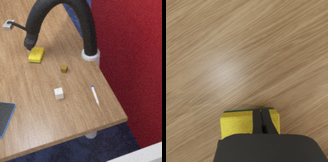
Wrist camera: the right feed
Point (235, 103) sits 0.175 m from the camera.
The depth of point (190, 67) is 0.167 m.
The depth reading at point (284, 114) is 0.180 m.
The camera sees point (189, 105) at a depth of 0.173 m.
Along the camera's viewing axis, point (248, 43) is 0.166 m out.
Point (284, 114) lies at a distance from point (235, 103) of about 0.091 m.
